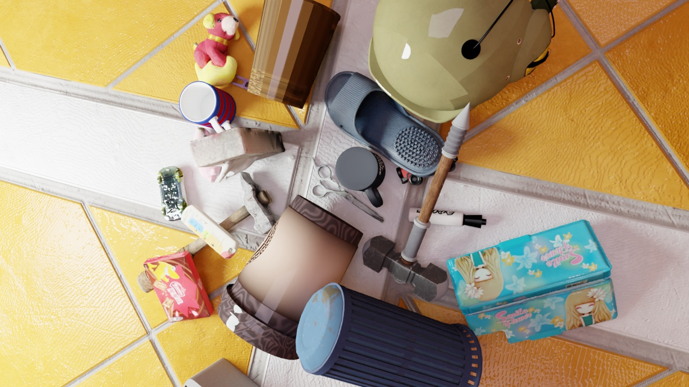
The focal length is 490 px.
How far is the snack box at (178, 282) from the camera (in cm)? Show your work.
Edges: (164, 255), (191, 319)
Physical size parallel to the image plane: about 12.9 cm
Size in pixels = sqrt((191 - 164)^2 + (319 - 255)^2) = 69 px
Distance = focal length * physical size / size in pixels = 490 * 12.9 / 69 = 91.6 cm
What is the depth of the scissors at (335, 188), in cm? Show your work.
Edges: (313, 159), (376, 219)
Physical size parallel to the image plane: about 15.4 cm
Size in pixels = sqrt((376 - 313)^2 + (219 - 159)^2) = 87 px
Distance = focal length * physical size / size in pixels = 490 * 15.4 / 87 = 86.7 cm
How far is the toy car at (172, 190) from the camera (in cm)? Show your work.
Edges: (168, 166), (176, 220)
Physical size parallel to the image plane: about 10.5 cm
Size in pixels = sqrt((176 - 168)^2 + (220 - 166)^2) = 55 px
Distance = focal length * physical size / size in pixels = 490 * 10.5 / 55 = 93.5 cm
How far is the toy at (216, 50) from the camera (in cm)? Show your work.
Edges: (219, 12), (214, 86)
Physical size parallel to the image plane: about 13.7 cm
Size in pixels = sqrt((219 - 214)^2 + (86 - 12)^2) = 74 px
Distance = focal length * physical size / size in pixels = 490 * 13.7 / 74 = 90.7 cm
